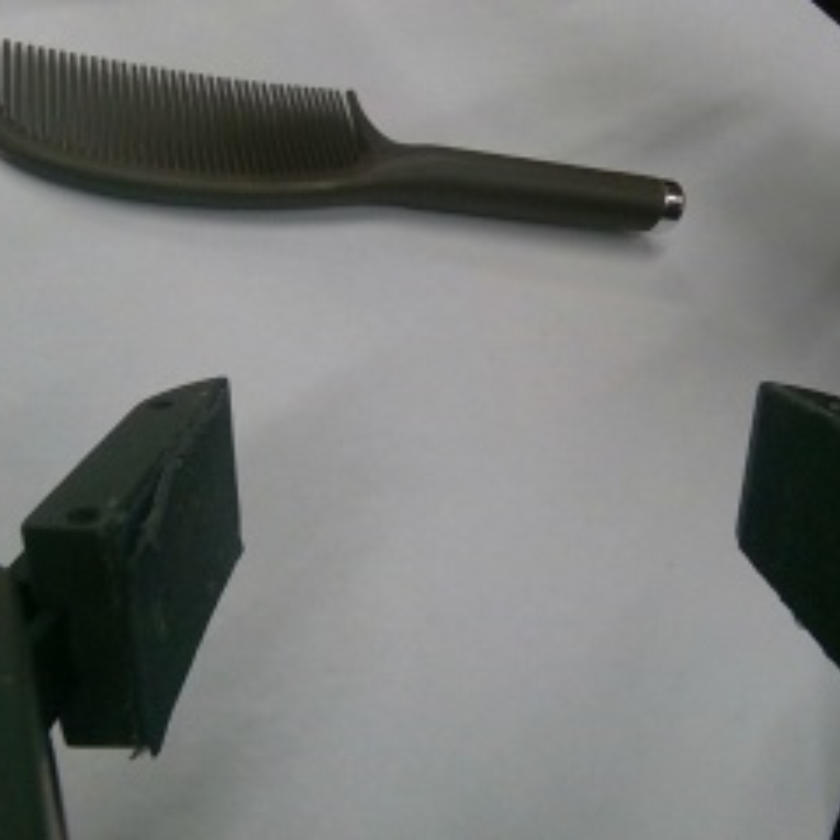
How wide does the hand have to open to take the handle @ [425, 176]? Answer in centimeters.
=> 1.8cm
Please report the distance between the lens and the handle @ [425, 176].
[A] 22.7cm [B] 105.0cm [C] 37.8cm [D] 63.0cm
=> A
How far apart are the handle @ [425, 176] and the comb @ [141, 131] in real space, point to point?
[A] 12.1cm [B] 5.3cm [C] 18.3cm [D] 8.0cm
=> D
